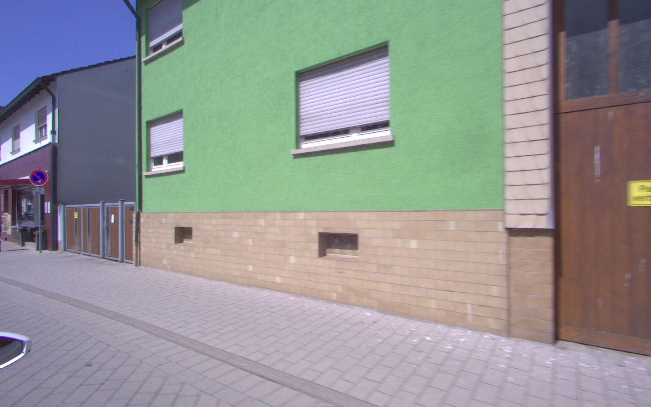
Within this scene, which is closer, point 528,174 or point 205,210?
point 528,174

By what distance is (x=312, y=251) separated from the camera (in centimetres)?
547

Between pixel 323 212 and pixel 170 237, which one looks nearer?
pixel 323 212

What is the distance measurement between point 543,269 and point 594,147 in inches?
54.8

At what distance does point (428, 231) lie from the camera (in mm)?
4344

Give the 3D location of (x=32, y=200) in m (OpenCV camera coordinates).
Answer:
(-13.60, -0.42, 15.43)

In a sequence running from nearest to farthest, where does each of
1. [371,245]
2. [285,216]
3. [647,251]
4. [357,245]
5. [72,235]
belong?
[647,251] < [371,245] < [357,245] < [285,216] < [72,235]

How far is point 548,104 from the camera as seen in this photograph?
3.57m

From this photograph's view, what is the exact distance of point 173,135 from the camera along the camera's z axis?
328 inches

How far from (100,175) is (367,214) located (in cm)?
1389

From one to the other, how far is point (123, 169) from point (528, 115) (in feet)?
52.3

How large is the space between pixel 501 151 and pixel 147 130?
857 centimetres

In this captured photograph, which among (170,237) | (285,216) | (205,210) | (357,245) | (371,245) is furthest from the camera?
(170,237)

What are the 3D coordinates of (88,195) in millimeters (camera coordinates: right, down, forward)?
(-9884, -552, 13844)

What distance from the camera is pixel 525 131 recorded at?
146 inches

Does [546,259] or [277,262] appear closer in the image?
[546,259]

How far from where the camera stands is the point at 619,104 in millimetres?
3481

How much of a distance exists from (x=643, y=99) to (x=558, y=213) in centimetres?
133

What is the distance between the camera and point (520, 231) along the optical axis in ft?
12.4

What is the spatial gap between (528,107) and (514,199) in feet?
3.25

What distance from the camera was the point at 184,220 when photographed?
7709 millimetres

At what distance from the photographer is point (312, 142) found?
5.75 m

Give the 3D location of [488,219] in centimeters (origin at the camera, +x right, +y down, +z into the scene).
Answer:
(192, 11, 394)
